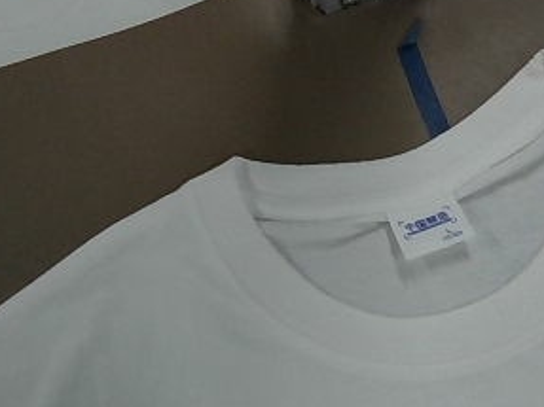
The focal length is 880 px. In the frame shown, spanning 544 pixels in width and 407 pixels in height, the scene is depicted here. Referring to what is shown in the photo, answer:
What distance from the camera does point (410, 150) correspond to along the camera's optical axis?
388 millimetres

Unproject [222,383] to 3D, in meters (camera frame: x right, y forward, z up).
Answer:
(-0.020, 0.354, -0.072)

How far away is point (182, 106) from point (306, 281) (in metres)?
0.106

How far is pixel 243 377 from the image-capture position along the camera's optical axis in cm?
35.5

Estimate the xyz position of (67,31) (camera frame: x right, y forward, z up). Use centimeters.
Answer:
(-13.5, 57.5, 11.4)

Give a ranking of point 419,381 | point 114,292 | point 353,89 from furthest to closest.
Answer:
point 353,89 → point 114,292 → point 419,381

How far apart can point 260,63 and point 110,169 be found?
8.7 centimetres

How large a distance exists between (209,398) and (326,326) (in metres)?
0.055

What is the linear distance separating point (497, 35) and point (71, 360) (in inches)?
9.51

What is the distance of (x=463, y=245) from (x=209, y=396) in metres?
0.121

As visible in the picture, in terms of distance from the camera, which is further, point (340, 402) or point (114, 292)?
point (114, 292)

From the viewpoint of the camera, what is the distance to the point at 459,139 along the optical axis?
0.388m

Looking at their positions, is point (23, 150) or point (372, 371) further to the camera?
point (23, 150)

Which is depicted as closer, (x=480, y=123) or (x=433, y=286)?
(x=433, y=286)

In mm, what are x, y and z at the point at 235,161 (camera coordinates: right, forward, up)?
(-16, 396, 19)

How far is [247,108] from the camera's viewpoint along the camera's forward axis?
0.408 meters

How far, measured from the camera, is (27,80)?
0.430 m

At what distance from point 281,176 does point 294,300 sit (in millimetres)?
58

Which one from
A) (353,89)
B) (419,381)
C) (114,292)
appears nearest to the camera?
(419,381)

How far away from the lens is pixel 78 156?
1.340ft

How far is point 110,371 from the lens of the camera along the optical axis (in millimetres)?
363

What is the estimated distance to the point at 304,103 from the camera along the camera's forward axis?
1.330 ft

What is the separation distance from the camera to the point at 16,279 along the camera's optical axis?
386mm
